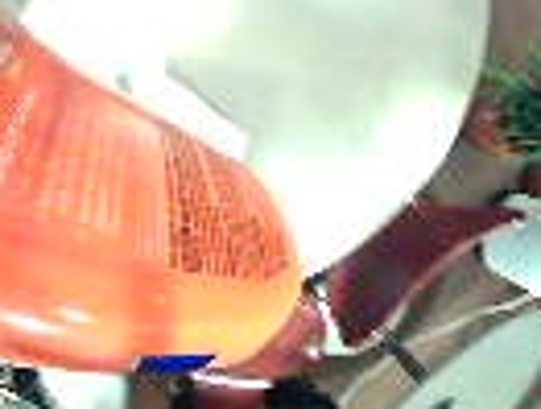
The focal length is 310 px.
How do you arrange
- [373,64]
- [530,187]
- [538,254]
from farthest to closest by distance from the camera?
[530,187], [538,254], [373,64]

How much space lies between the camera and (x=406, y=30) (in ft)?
1.265

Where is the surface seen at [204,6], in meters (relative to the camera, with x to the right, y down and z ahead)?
(-0.086, -0.227, 0.325)

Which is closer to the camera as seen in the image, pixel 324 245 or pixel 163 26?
pixel 163 26

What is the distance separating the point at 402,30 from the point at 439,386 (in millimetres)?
859

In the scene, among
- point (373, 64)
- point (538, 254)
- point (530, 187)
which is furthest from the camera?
point (530, 187)

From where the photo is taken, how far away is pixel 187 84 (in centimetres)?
35.0

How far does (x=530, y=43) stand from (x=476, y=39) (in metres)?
1.813

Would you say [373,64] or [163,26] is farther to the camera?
[373,64]

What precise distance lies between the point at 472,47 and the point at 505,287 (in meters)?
2.391

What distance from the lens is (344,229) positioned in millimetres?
454

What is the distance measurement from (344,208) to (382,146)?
4.20 inches

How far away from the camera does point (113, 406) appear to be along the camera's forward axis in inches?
11.69

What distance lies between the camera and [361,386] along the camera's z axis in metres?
1.850

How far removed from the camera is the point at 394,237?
711 millimetres

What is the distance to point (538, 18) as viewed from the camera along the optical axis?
4.500 feet

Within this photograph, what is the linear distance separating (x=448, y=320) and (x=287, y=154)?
2104 millimetres

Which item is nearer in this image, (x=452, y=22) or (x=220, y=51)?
(x=220, y=51)

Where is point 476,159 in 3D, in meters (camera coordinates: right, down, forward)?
(1.167, -0.247, 1.514)

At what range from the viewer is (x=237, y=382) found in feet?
3.077

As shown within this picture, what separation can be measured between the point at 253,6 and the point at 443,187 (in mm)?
1508

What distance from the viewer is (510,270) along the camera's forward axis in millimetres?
1463

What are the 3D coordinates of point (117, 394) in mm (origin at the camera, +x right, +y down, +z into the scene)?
(-181, 214, 314)
